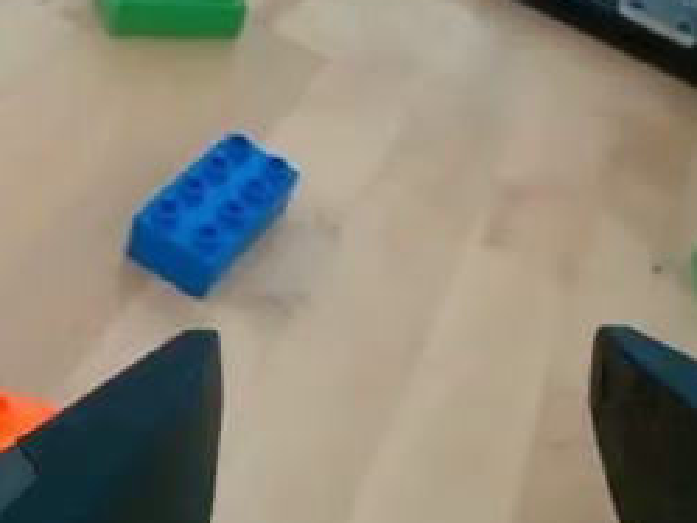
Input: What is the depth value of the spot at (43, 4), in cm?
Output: The depth is 39.1 centimetres.
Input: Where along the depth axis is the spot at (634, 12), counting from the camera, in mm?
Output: 531 millimetres, roughly.
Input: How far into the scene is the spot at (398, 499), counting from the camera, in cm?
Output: It's 28.0 centimetres away.
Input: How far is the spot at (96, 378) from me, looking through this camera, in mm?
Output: About 273 millimetres from the camera.
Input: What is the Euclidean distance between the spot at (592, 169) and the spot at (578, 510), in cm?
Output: I get 19.6 centimetres.
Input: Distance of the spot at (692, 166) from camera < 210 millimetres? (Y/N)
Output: N
